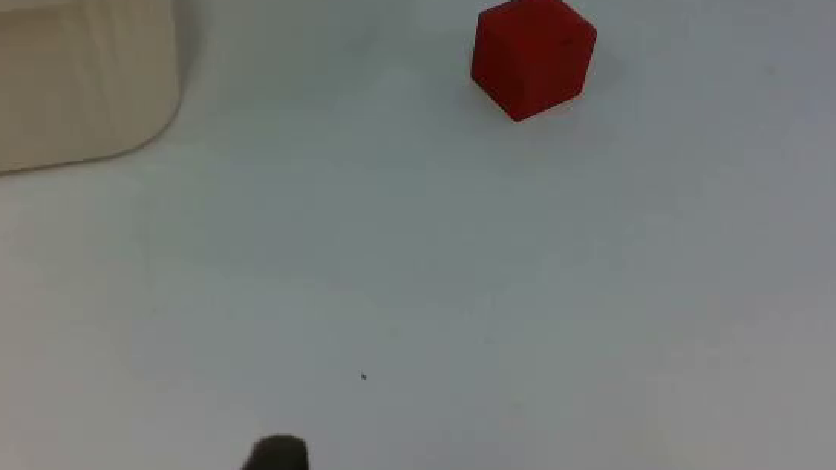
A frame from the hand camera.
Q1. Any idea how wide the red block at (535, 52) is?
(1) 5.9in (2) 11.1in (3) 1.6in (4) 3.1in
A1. 4

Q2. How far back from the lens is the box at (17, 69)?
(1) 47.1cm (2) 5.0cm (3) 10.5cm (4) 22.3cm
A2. 1

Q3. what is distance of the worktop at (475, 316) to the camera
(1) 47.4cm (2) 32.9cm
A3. 1

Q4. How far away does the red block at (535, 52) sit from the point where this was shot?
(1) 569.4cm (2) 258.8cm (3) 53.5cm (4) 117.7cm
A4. 3

